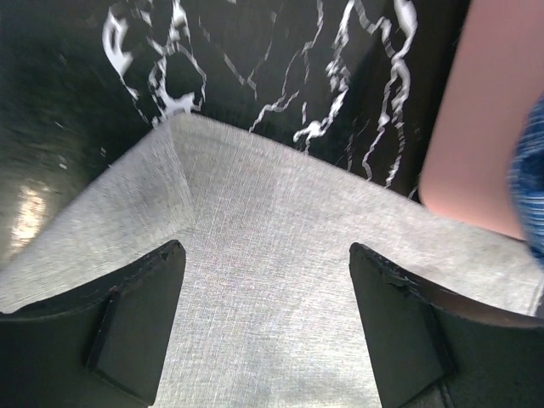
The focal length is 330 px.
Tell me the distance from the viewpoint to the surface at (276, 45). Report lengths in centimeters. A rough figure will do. 19 centimeters
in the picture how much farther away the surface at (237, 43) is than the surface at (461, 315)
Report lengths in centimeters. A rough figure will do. 12 centimeters
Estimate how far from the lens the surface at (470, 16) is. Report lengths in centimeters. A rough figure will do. 23 centimeters
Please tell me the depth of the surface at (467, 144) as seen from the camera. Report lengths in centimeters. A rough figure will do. 22 centimeters
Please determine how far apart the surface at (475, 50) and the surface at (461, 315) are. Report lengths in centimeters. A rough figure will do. 23 centimeters
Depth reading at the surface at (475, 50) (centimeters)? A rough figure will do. 22 centimeters
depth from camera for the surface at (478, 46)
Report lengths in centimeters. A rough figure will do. 22 centimeters
